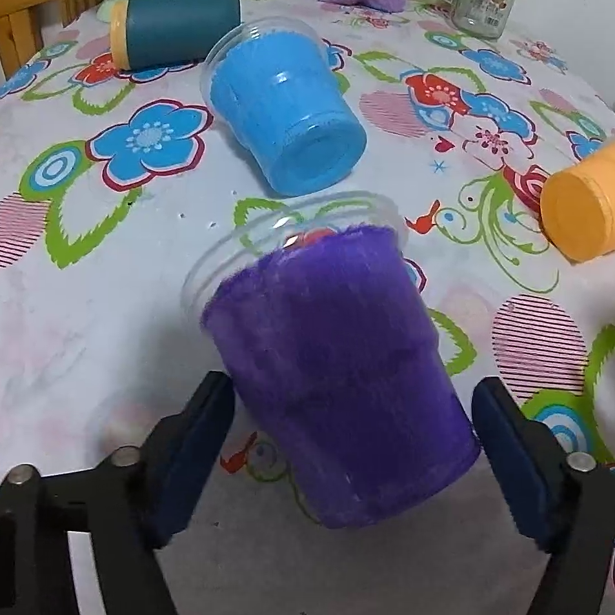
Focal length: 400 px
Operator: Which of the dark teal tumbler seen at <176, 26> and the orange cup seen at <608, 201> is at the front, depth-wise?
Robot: The orange cup.
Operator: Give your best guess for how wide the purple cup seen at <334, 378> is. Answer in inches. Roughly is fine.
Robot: 2 in.
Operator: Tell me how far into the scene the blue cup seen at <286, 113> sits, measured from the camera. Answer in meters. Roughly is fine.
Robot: 0.17 m.
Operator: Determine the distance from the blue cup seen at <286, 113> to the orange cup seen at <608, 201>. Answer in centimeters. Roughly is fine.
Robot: 17 cm.
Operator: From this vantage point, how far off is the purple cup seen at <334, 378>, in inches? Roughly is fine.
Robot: 4 in.
